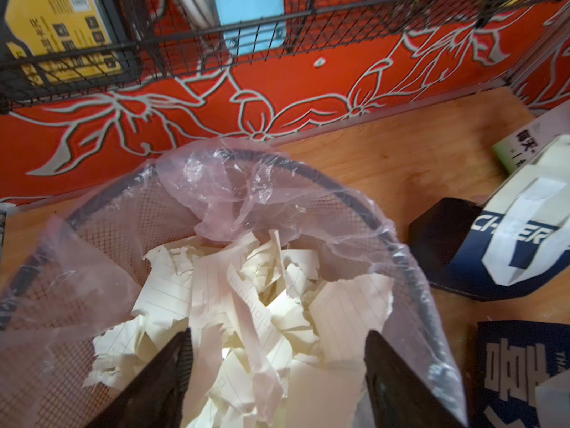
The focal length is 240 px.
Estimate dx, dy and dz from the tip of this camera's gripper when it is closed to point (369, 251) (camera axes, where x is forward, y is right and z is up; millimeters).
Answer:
(59, 57, 26)

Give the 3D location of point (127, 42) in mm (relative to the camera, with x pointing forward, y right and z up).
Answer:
(154, -106, 108)

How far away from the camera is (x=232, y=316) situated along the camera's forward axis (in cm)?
17.2

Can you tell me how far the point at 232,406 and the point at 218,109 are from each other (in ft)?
1.291

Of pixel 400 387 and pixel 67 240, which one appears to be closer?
pixel 400 387

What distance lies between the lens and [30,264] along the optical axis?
12.7cm

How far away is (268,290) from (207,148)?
113 millimetres

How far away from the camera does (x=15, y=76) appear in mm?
147

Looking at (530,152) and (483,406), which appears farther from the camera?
(530,152)

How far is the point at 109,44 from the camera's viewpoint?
152mm

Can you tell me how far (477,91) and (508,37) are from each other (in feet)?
0.380

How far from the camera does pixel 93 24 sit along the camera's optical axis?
0.480ft

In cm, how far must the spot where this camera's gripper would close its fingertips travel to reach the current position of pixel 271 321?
9.9

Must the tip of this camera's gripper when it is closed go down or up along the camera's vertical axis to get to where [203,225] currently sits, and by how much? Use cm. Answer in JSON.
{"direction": "up", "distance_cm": 3.9}

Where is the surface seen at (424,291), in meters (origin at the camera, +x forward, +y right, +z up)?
(0.138, 0.078, -0.040)

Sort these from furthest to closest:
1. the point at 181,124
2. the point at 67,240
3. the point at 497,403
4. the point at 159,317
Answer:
the point at 181,124
the point at 497,403
the point at 159,317
the point at 67,240

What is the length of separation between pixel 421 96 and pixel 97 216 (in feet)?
2.245

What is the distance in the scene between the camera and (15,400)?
121mm

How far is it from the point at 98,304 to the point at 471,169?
0.637 metres

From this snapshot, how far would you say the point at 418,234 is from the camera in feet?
1.270

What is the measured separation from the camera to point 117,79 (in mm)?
169

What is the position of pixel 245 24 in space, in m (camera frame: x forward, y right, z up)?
(0.160, -0.027, 0.122)

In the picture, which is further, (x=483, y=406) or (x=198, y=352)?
(x=483, y=406)

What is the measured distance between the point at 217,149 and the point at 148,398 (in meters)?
0.130

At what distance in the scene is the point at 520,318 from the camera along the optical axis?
0.406 meters

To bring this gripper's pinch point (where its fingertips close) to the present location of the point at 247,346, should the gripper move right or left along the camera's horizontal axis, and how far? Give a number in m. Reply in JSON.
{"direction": "left", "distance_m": 0.023}

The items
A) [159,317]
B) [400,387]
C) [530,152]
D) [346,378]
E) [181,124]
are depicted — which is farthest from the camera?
[530,152]
